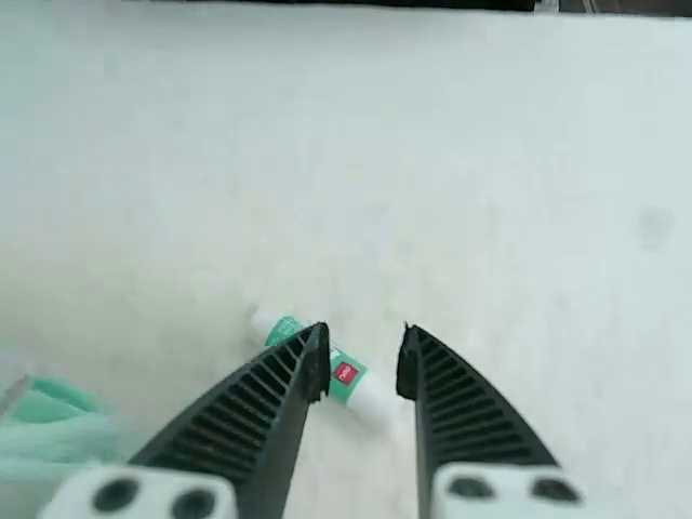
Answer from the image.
1. From where this photo was taken, how far away is the point at (x=650, y=313)?
30.2 centimetres
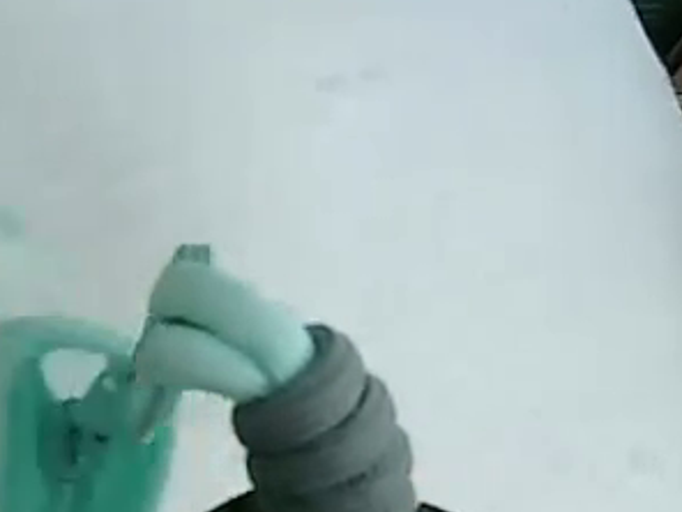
2. From where this photo was taken, how far away is the point at (x=298, y=360)?
11.3 centimetres
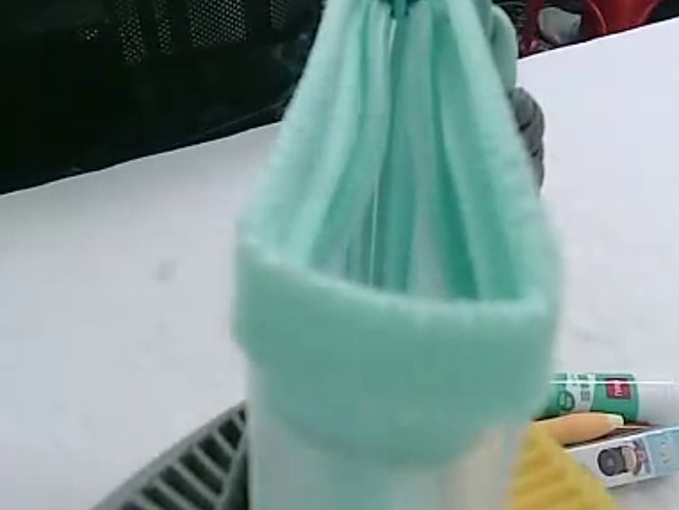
3. From where this photo was taken, how far away is the yellow pencil at pixel (x=583, y=430)?
34.2 centimetres
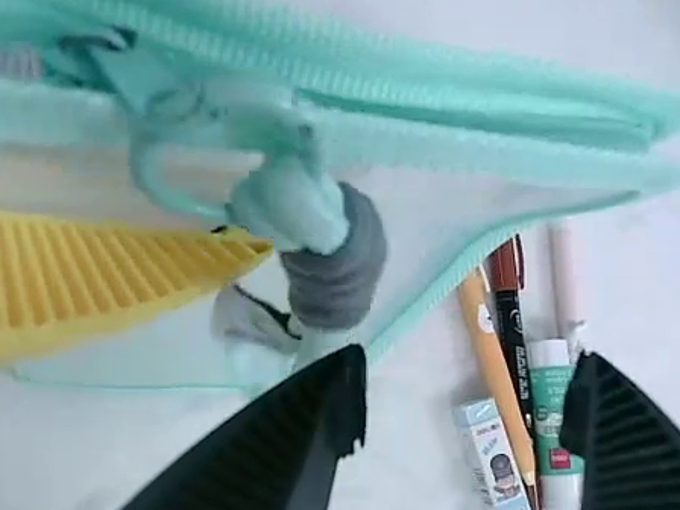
4. From where this photo was taken, how far away is the stationery at pixel (x=524, y=383)?
33.5 centimetres
